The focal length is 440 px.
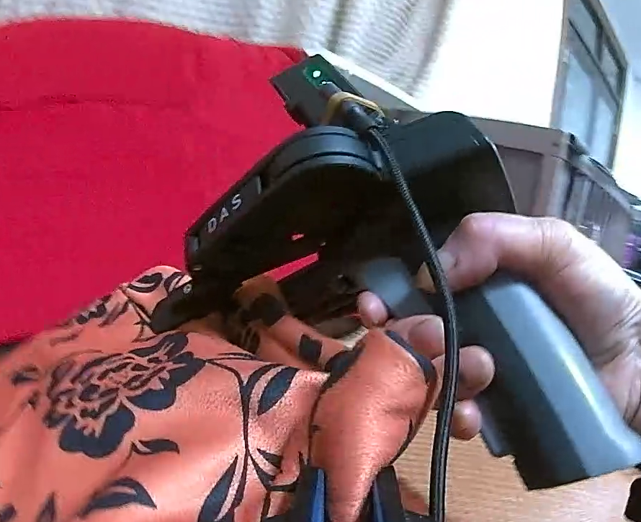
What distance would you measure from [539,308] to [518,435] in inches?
1.90

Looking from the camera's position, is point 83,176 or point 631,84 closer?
point 83,176

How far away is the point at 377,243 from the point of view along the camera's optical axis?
17.3 cm

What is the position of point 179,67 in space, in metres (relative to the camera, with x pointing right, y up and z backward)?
(-0.217, 0.313, -0.623)

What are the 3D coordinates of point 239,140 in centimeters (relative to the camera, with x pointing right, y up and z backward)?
(-12.9, 19.7, -68.9)

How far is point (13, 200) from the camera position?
451 mm

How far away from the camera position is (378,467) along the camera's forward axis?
99 millimetres

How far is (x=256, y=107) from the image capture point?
71.3 centimetres

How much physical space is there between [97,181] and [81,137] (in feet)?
0.232

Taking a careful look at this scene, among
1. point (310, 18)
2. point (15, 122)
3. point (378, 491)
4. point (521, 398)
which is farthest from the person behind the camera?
point (310, 18)

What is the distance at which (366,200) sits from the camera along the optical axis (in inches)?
6.44

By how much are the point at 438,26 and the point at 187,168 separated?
3.860 feet

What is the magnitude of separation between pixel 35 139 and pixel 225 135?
0.293 metres

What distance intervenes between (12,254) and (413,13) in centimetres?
135.3

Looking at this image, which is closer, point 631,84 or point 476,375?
point 476,375

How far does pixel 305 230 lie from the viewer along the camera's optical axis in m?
0.174

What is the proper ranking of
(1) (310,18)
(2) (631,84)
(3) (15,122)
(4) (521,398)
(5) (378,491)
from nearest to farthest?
1. (5) (378,491)
2. (4) (521,398)
3. (3) (15,122)
4. (1) (310,18)
5. (2) (631,84)

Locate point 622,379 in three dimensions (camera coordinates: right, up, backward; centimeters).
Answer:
(12.3, -4.2, -14.4)

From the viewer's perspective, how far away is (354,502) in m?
0.091

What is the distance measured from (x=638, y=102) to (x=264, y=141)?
16.209ft

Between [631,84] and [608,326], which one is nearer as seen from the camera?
[608,326]

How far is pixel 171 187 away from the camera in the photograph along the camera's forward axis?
1.961ft

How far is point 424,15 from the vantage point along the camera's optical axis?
1.325 m
